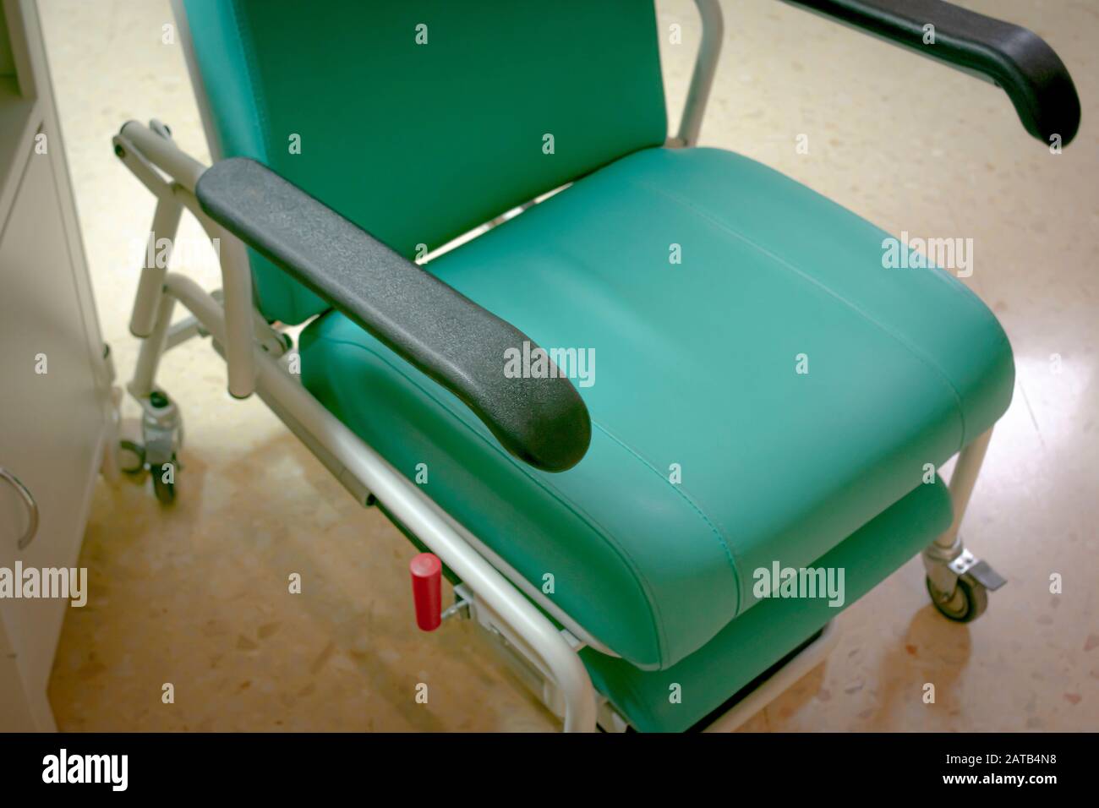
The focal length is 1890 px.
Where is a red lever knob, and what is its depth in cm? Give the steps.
Location: (428, 591)
Endpoints: (425, 553), (429, 630)
Size in the image = √((429 − 425)² + (630 − 553)²) = 77 px
True size ≈ 6.0 cm
Depth = focal length × true size ÷ size in the image = 1890 × 6.0 ÷ 77 = 147.3 cm
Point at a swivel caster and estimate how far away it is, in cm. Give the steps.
Location: (155, 445)
Endpoints: (156, 390), (157, 499)
Size in the image = √((157 − 156)² + (499 − 390)²) = 109 px
True size ≈ 11.1 cm
Depth = focal length × true size ÷ size in the image = 1890 × 11.1 ÷ 109 = 192.5 cm
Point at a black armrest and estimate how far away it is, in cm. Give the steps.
Location: (400, 309)
Endpoints: (212, 167), (585, 448)
Size in the image = √((585 − 212)² + (448 − 167)²) = 467 px
True size ≈ 32.2 cm
Depth = focal length × true size ÷ size in the image = 1890 × 32.2 ÷ 467 = 130.3 cm
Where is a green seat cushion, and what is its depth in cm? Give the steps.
Location: (686, 390)
Endpoints: (362, 434), (1004, 341)
Size in the image = √((1004 − 362)² + (434 − 341)²) = 649 px
True size ≈ 52.3 cm
Depth = focal length × true size ÷ size in the image = 1890 × 52.3 ÷ 649 = 152.3 cm
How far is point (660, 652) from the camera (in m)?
1.405
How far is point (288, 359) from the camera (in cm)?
163.0
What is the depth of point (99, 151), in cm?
241.3
